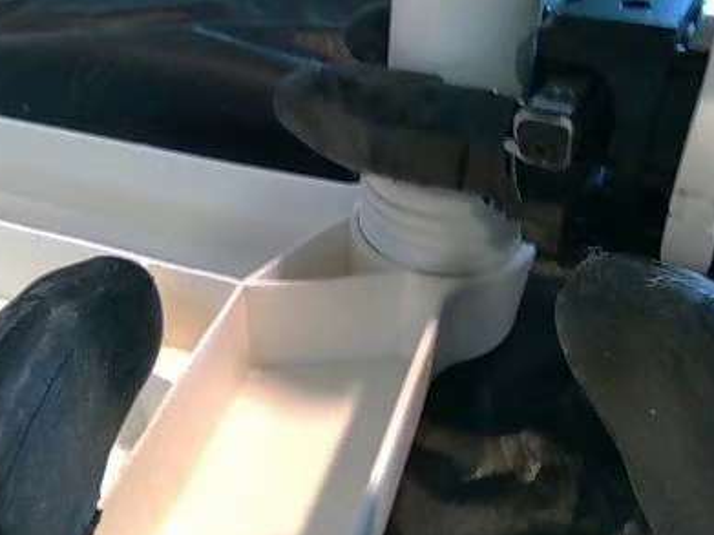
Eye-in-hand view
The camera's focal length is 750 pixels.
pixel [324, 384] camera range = 179 mm
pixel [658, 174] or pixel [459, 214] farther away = pixel [459, 214]
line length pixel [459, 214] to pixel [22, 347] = 112 mm
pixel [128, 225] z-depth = 227 mm
